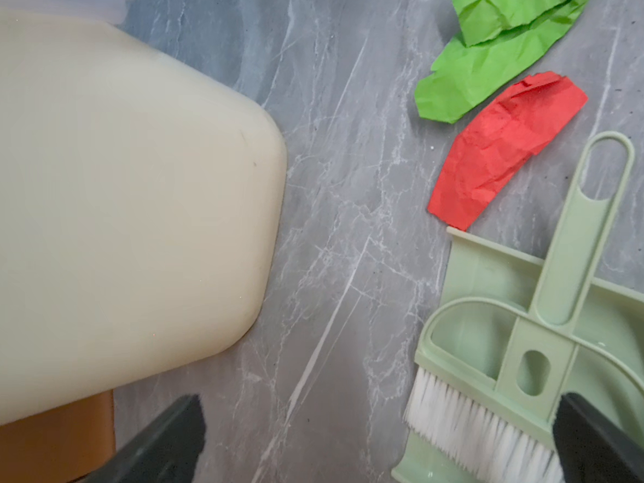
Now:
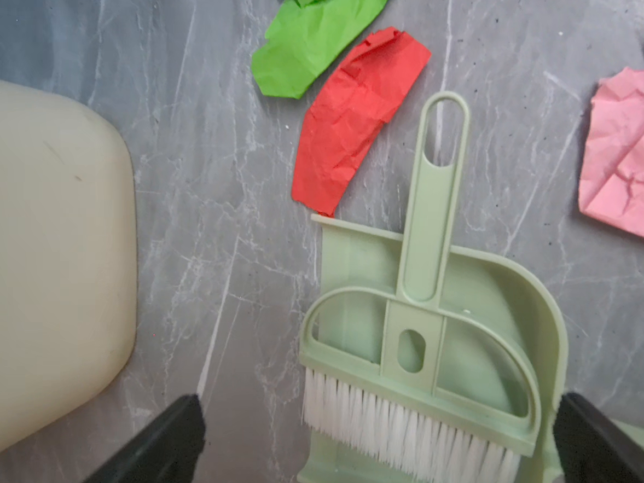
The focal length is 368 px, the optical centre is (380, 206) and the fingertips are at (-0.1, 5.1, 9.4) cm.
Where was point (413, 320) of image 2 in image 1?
[541, 342]
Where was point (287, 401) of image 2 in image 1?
[389, 397]
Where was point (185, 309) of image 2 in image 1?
[309, 293]
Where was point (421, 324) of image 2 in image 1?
[549, 348]
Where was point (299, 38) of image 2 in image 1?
[464, 72]
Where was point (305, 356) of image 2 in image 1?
[421, 356]
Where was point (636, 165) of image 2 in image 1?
out of view
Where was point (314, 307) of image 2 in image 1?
[439, 311]
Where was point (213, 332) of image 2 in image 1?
[330, 318]
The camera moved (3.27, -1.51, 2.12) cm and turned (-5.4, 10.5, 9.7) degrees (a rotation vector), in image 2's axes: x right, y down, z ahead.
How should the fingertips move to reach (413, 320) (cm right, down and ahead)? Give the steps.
In image 1: (541, 342)
Lens distortion: small
Without the rotation = (541, 342) rotated by (5.4, -10.5, -9.7) degrees = (479, 276)
Shift in x = 479 - 413 = 66 px
Pixels from centre = 479 - 380 = 99 px
Depth = (focal length · move right - pixels from centre · move ahead) / shift = (368 · 3.27 - 99 · 2.12) / 66 = (1203.36 - 209.88) / 66 = 993.48 / 66 = 15.1 cm
Right of the camera ≈ 1.3 cm
Down from the camera ≈ 4.4 cm
From the fingertips = (right, down, depth) - fingertips = (1.3, 4.4, 15.1) - (-0.1, 5.1, 9.4) = (1.4, -0.7, 5.7) cm
Would closing now pinch that exact spot? no
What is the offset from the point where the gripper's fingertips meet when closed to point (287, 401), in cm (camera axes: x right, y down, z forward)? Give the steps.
In image 1: (389, 397)
Lens distortion: small
Without the rotation = (389, 397) rotated by (5.4, -10.5, -9.7) degrees = (351, 357)
Shift in x = 351 - 287 = 64 px
Pixels from centre = 351 - 380 = -29 px
Depth = (focal length · move right - pixels from centre · move ahead) / shift = (368 · 3.27 - (-29) · 2.12) / 64 = (1203.36 - (-61.48)) / 64 = 1264.84 / 64 = 19.8 cm
Right of the camera ≈ -5.0 cm
Down from the camera ≈ 9.8 cm
From the fingertips = (right, down, depth) - fingertips = (-5.0, 9.8, 19.8) - (-0.1, 5.1, 9.4) = (-4.9, 4.7, 10.4) cm
Would closing now pinch that exact spot? no
